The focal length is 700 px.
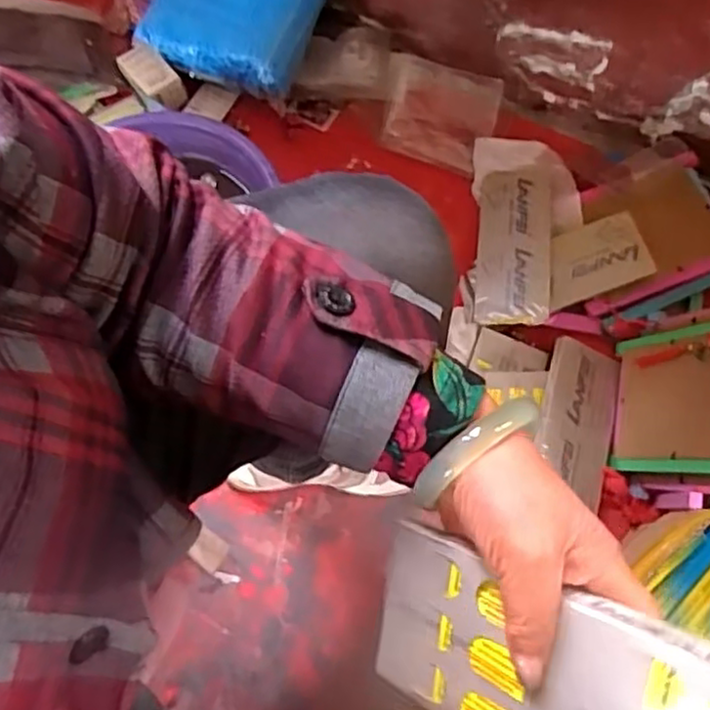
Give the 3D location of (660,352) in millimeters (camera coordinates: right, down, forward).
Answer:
(336, -3, 758)

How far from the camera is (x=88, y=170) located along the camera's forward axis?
0.968 ft

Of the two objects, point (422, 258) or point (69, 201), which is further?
point (422, 258)

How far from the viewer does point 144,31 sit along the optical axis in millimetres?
934

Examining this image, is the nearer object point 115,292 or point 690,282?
point 115,292

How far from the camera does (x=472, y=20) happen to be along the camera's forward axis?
88.4cm

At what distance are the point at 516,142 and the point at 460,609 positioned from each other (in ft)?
2.32

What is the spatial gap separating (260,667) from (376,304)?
0.57 metres

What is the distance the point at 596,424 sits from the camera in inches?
31.51

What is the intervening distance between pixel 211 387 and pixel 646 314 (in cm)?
63.5

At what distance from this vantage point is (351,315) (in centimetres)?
33.5

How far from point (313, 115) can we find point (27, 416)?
812 mm

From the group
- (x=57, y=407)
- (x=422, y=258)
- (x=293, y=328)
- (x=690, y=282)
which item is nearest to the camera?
(x=57, y=407)

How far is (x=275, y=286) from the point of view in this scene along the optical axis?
1.113 feet

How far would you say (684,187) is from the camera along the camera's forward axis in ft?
2.86

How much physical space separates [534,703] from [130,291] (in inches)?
10.30

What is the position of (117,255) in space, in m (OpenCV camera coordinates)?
(-0.105, -0.044, 0.313)

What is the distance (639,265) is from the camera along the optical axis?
2.683ft

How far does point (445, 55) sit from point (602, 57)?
22.0 centimetres

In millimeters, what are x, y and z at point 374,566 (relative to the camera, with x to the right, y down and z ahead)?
(22, 235, 783)

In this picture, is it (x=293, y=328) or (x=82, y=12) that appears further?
(x=82, y=12)

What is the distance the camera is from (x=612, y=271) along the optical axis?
0.83m

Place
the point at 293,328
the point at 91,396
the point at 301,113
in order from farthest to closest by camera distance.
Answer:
the point at 301,113 → the point at 293,328 → the point at 91,396
